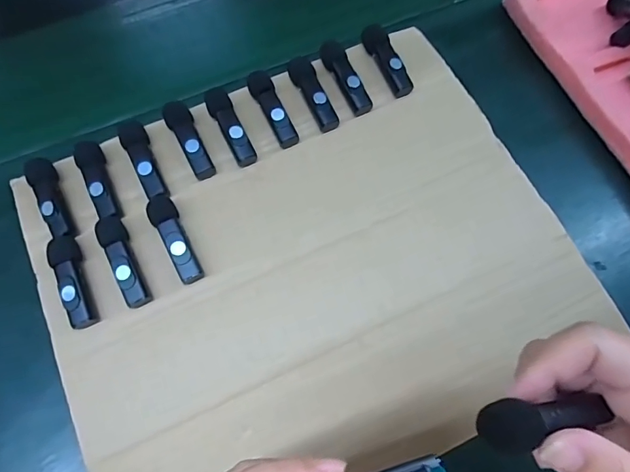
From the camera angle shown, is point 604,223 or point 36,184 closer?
point 36,184

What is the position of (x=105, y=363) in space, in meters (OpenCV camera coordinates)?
(-0.136, 0.082, 0.277)

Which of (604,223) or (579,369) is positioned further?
(604,223)

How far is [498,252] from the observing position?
0.303 metres

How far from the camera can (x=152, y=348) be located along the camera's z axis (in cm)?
28.0

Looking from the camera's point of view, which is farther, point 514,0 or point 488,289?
point 514,0

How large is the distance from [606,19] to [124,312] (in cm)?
48.9

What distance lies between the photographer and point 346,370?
0.916 ft

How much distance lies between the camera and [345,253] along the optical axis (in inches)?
11.81

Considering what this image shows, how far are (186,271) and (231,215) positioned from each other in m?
0.053

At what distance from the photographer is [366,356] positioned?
0.282 m

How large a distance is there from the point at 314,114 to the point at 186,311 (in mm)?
174

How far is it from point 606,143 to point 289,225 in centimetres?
29.0

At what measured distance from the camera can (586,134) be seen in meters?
0.390

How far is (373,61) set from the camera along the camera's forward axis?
0.351 meters

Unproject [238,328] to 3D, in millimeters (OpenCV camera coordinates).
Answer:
(-51, 61, 282)

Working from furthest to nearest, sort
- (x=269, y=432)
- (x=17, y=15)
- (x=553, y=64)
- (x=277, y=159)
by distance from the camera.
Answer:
(x=17, y=15)
(x=553, y=64)
(x=277, y=159)
(x=269, y=432)

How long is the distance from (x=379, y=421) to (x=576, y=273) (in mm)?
170

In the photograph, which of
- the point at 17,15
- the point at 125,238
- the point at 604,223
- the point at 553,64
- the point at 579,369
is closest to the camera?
the point at 579,369

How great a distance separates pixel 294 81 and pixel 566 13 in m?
0.275

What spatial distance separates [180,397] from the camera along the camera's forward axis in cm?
27.3

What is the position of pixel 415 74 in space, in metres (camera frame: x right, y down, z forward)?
(0.081, -0.132, 0.351)

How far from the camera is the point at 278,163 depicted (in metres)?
0.326
